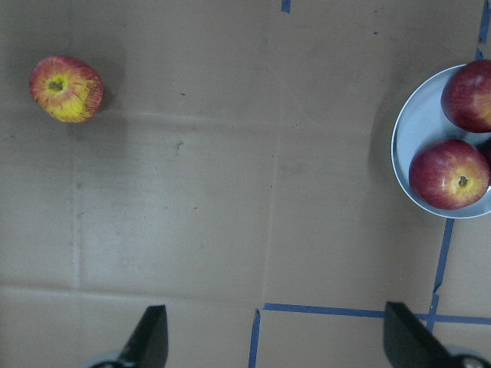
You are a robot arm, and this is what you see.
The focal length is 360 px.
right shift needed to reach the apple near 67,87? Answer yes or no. No.
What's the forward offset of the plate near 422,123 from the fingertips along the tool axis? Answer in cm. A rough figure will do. 28 centimetres.
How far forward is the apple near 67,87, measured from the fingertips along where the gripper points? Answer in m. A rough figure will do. 0.22 metres.
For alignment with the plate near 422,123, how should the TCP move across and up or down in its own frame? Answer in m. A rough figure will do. 0.20 metres to the right, 0.10 metres up.
